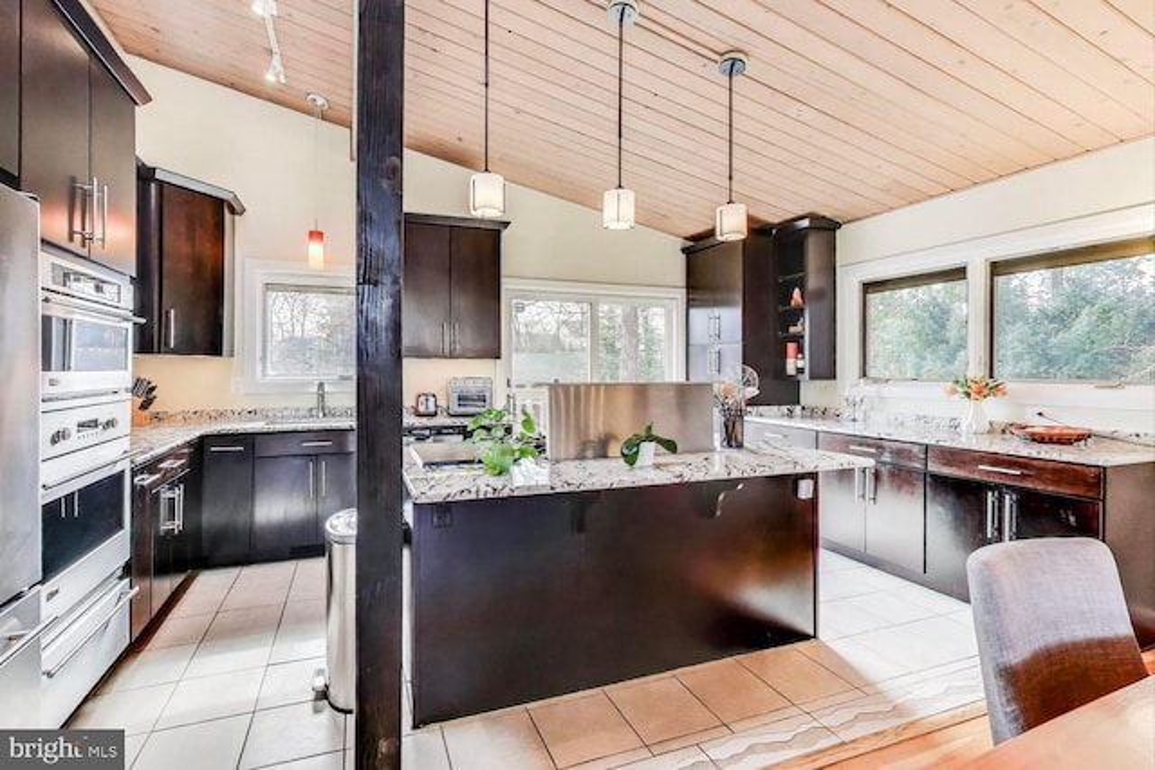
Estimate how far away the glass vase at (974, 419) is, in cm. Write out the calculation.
Edges: (974, 400), (974, 434)
Real size ≈ 21.6 cm
Size in pixels = 434 − 400 = 34 px
Focal length ≈ 560 px
Depth = focal length × real size ÷ size in pixels = 560 × 21.6 ÷ 34 = 355.8 cm
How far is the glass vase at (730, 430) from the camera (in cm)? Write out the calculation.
Edges: (731, 406), (731, 448)
Real size ≈ 21.1 cm
Size in pixels = 448 − 406 = 42 px
Depth = focal length × real size ÷ size in pixels = 560 × 21.1 ÷ 42 = 281.3 cm
